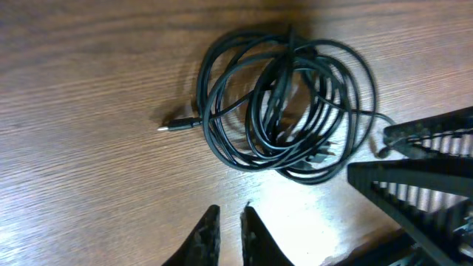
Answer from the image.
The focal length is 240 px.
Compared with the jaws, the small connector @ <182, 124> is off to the left.
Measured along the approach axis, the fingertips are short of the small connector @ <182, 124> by 77 mm.
